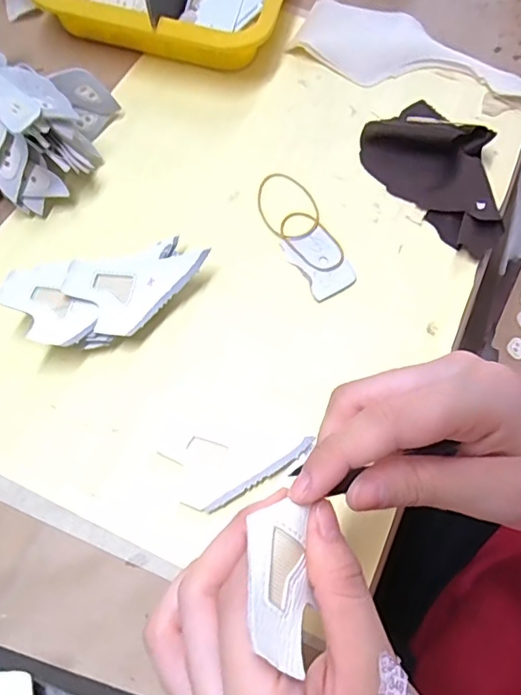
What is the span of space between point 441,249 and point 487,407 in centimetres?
22.0

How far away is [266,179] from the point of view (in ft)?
1.283

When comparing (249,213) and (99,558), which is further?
(249,213)

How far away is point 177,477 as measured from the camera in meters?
0.306

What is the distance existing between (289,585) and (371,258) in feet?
0.835

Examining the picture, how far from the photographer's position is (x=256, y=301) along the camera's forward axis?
1.170 feet

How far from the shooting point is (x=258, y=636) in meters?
0.152

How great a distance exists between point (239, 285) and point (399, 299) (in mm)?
111

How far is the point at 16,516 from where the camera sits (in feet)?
0.967

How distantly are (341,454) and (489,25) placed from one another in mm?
482

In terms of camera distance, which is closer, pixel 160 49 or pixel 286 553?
pixel 286 553

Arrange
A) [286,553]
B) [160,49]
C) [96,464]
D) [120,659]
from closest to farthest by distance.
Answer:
[286,553] < [120,659] < [96,464] < [160,49]

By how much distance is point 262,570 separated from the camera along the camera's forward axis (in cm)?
16.6

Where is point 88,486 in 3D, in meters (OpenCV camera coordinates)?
(-0.099, 0.081, 0.303)

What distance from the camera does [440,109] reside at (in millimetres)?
431

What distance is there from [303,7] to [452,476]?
454 mm

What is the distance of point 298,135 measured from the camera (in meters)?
0.411

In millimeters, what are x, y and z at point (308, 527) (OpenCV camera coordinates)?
(17, 63, 183)

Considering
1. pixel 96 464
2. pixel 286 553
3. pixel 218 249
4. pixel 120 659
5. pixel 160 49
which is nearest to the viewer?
pixel 286 553

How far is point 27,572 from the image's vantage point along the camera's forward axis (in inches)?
11.20

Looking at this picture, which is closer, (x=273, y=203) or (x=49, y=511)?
(x=49, y=511)

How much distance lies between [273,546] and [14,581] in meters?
0.186

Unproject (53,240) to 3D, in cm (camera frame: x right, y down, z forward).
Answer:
(-14.4, -7.4, 36.4)
